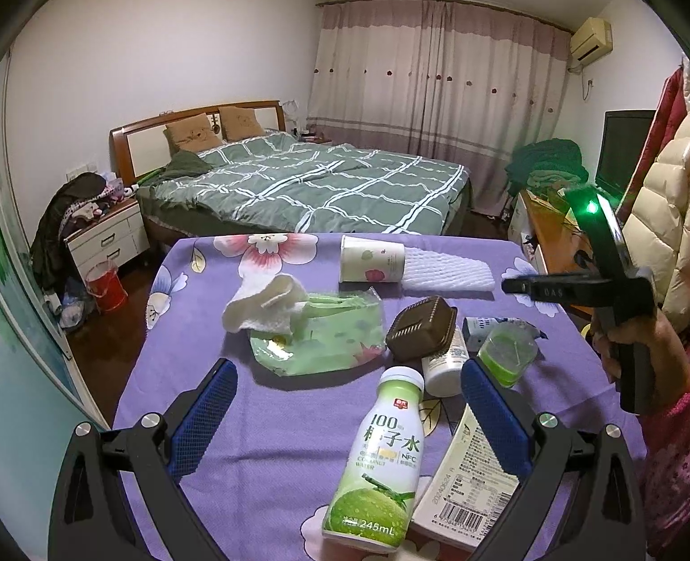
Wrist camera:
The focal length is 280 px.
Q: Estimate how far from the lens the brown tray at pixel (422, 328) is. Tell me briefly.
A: 23.9 cm.
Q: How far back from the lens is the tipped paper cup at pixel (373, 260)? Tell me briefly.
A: Roughly 35.5 cm.
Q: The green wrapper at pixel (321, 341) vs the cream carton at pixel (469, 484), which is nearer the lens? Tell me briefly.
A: The cream carton, it seems.
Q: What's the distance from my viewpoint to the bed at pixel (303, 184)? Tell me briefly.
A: About 126.4 cm.
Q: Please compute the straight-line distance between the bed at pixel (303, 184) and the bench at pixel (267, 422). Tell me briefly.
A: ~121.2 cm
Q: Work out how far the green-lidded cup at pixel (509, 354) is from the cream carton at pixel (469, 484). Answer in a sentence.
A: It's about 11.3 cm.
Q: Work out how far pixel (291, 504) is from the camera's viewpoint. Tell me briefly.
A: Roughly 15.4 cm.
